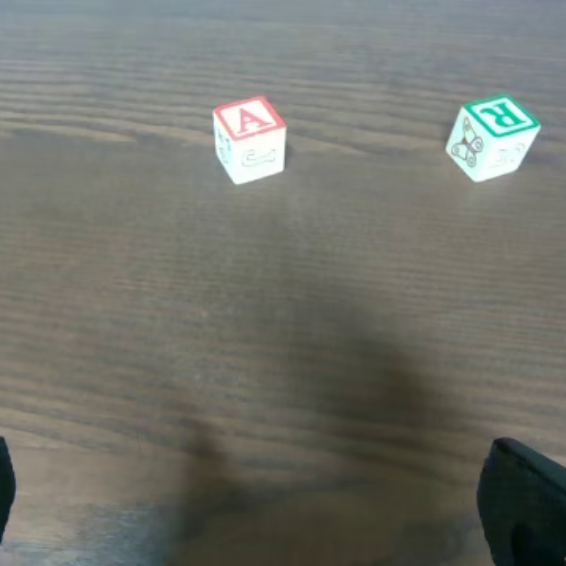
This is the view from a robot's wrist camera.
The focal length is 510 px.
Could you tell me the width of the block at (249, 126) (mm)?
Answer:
39
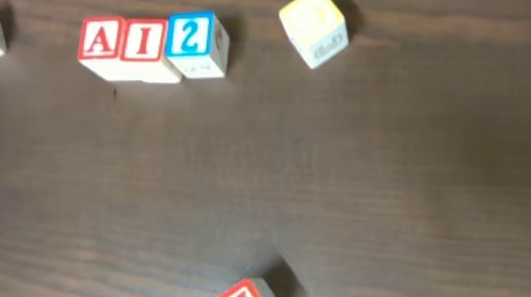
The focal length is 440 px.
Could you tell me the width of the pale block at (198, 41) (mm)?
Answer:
39
